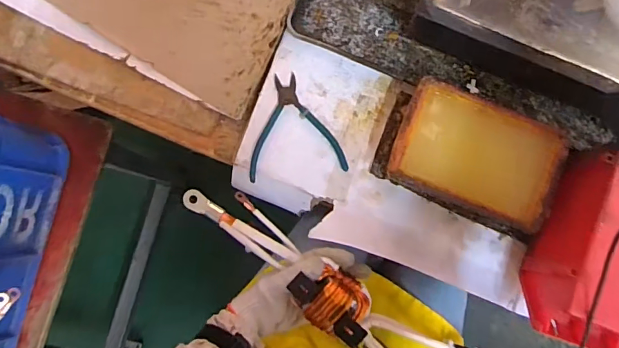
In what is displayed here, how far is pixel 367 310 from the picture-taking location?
1.712 feet

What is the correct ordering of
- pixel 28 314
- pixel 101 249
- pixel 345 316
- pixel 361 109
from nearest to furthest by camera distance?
pixel 345 316, pixel 361 109, pixel 28 314, pixel 101 249

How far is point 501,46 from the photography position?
1.711 feet

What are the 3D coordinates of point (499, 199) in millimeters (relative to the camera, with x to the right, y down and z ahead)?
(233, 31, 526)

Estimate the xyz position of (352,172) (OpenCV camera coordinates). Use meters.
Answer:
(0.058, -0.001, 0.584)

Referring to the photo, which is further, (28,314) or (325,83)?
(28,314)

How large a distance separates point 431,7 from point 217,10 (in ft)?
0.991

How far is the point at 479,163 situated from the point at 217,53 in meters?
0.386

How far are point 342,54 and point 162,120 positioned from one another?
266 mm

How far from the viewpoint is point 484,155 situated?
53.9cm

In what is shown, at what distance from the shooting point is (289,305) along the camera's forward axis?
1.803 ft

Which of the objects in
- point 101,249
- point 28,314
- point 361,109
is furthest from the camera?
point 101,249

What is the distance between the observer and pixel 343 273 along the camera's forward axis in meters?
0.566

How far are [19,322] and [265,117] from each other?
0.464m

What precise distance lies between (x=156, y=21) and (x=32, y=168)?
264 millimetres

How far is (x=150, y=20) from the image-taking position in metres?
0.640

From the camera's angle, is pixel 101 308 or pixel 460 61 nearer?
pixel 460 61

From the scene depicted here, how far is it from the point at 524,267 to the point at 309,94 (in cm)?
36.8

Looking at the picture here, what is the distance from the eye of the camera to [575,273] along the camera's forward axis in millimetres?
465

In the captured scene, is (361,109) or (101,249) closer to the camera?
(361,109)

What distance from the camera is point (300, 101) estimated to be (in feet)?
1.942

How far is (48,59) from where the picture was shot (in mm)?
633

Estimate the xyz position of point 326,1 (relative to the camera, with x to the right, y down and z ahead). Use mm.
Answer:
(24, -237, 613)
